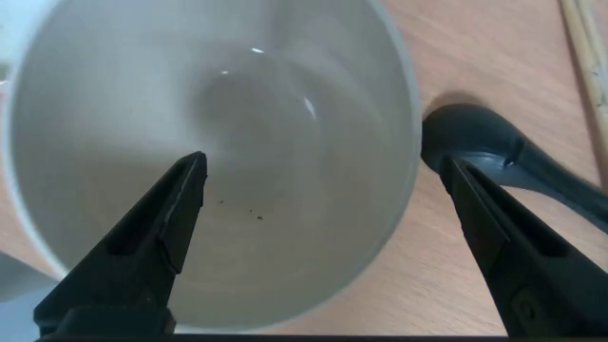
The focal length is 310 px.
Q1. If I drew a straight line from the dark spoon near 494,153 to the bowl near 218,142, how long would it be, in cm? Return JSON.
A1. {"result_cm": 14.8}

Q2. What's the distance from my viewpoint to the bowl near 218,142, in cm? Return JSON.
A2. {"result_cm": 18.3}

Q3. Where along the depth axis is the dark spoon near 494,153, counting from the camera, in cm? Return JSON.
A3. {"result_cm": 15.4}

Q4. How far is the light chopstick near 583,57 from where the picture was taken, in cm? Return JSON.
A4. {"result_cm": 17.6}

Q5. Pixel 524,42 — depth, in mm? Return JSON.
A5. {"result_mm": 184}

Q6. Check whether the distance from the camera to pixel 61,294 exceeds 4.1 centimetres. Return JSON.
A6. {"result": true}

